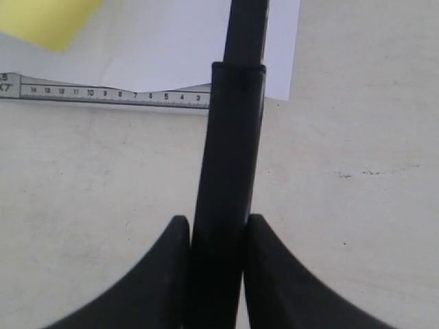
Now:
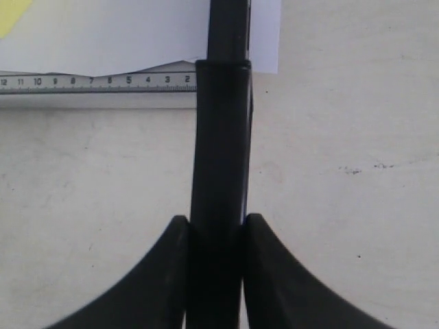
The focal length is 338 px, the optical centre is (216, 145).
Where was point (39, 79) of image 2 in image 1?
[91, 91]
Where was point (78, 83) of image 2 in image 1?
[124, 97]
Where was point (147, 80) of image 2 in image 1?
[181, 98]
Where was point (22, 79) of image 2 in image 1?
[77, 89]
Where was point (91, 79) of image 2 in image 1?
[135, 94]
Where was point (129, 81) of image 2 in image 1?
[166, 98]
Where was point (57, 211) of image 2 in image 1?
[99, 193]
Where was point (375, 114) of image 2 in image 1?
[367, 129]
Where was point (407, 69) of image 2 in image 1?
[398, 94]
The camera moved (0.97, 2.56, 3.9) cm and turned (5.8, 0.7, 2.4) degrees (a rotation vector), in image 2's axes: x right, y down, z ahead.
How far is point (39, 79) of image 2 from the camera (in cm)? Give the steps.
In image 1: (91, 91)
Lens distortion: small
Without the rotation = (91, 91) rotated by (-5.8, -0.7, -2.4) degrees = (86, 131)
Parallax in y = 131 − 79 = 52 px
Pixels from centre = 131 − 145 = -14 px
Depth = (focal length × move down − pixels from centre × move ahead) ÷ parallax = (338 × 2.56 − (-14) × 3.9) ÷ 52 = (865.28 − (-54.6)) ÷ 52 = 919.88 ÷ 52 = 17.7 cm
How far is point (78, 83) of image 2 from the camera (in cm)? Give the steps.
In image 1: (124, 97)
Lens distortion: small
Without the rotation = (124, 97) rotated by (-5.8, -0.7, -2.4) degrees = (119, 135)
Parallax in y = 135 − 83 = 52 px
Pixels from centre = 135 − 145 = -10 px
Depth = (focal length × move down − pixels from centre × move ahead) ÷ parallax = (338 × 2.56 − (-10) × 3.9) ÷ 52 = (865.28 − (-39)) ÷ 52 = 904.28 ÷ 52 = 17.4 cm
